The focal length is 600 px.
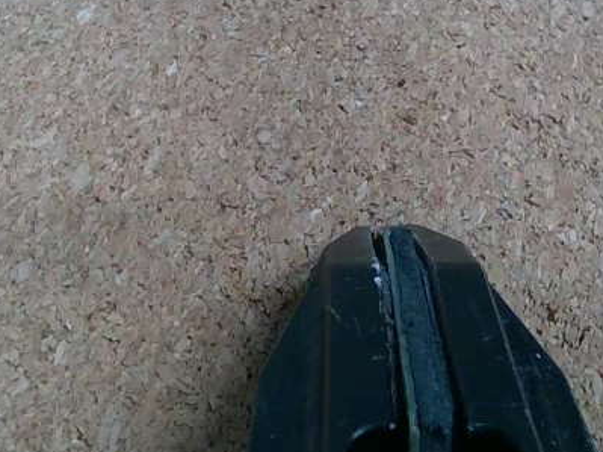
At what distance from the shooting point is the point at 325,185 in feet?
0.360

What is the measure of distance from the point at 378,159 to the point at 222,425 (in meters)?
0.054

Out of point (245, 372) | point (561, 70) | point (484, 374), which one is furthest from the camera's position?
point (561, 70)

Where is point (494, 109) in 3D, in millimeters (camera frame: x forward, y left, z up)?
(115, -38, 23)

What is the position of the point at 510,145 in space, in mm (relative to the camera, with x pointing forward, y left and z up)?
(112, -40, 15)

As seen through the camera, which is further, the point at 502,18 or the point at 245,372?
the point at 502,18

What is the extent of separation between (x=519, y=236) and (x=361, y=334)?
0.051 m

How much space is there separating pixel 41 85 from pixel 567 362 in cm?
11.1

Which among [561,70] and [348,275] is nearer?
[348,275]

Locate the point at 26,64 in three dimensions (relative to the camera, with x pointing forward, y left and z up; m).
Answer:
(0.121, 0.056, 0.033)

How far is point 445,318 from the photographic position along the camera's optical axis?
2.72 inches

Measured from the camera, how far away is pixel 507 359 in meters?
0.065

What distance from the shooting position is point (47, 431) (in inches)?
3.76

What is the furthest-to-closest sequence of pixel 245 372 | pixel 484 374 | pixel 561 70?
1. pixel 561 70
2. pixel 245 372
3. pixel 484 374

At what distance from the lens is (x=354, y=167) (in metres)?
0.111

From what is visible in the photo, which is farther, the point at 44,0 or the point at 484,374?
the point at 44,0

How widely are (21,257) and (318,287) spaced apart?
58 millimetres

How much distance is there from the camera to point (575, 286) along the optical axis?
0.334 feet

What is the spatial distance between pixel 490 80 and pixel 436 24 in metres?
0.017

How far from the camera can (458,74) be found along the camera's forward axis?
0.118 metres

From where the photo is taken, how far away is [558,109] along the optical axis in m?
0.115

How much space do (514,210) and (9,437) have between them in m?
0.092

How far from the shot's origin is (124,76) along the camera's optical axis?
0.392 ft
